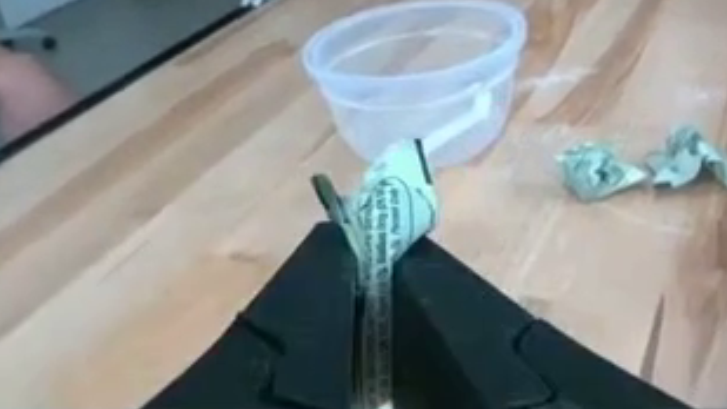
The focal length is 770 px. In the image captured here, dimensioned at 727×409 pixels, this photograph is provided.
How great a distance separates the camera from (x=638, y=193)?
32.7 cm

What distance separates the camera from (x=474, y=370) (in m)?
0.070

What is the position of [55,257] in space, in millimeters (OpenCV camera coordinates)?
(-145, 25, 354)

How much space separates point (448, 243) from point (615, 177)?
0.252ft

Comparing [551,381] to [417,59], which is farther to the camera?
[417,59]

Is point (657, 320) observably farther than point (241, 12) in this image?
No

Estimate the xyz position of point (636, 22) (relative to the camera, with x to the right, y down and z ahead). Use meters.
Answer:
(0.172, -0.116, 0.491)

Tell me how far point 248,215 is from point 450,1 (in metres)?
0.160

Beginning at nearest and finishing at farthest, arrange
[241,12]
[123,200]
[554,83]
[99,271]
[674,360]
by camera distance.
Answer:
[674,360], [99,271], [123,200], [554,83], [241,12]

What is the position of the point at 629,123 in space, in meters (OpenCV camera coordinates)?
(0.128, -0.040, 0.381)

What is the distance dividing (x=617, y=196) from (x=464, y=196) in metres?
0.063

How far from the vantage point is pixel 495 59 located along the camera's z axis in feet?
1.114

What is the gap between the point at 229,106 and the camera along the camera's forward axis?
0.475 meters

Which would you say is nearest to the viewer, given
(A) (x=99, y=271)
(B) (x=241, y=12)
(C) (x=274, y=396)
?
(C) (x=274, y=396)

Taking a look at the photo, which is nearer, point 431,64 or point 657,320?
point 657,320

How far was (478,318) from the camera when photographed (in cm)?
7.9

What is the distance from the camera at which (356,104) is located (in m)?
0.352

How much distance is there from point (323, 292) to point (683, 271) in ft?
0.754

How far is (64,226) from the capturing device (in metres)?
0.376

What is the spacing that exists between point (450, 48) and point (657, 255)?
170 mm

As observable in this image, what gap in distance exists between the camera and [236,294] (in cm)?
30.9

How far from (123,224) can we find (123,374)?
4.29 inches

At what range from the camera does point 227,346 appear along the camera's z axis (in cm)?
7.2
